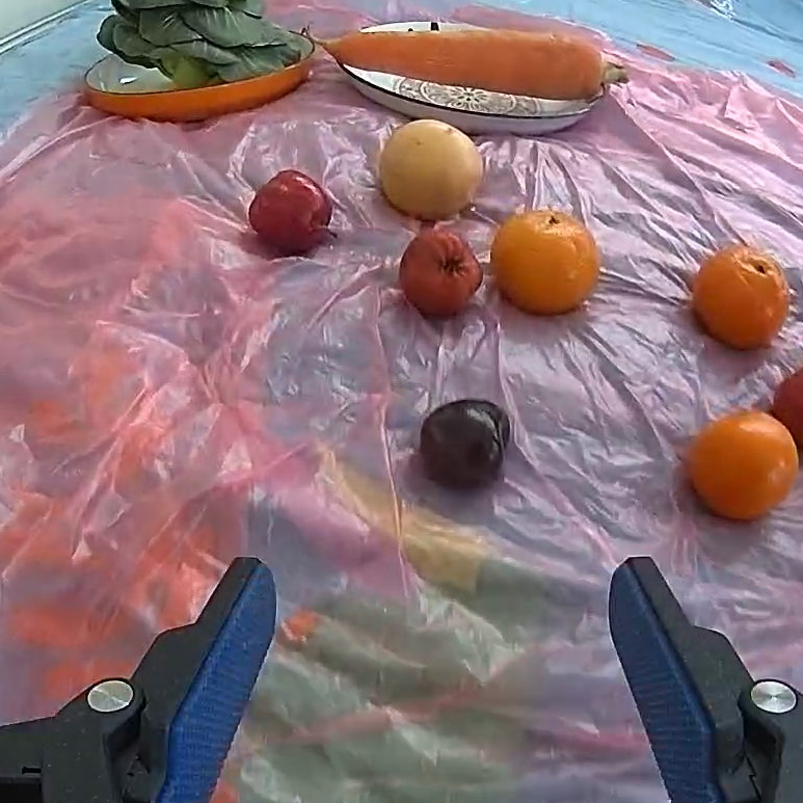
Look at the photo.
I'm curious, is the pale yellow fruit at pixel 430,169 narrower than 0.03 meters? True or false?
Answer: false
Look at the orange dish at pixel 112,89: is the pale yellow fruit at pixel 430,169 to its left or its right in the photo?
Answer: right
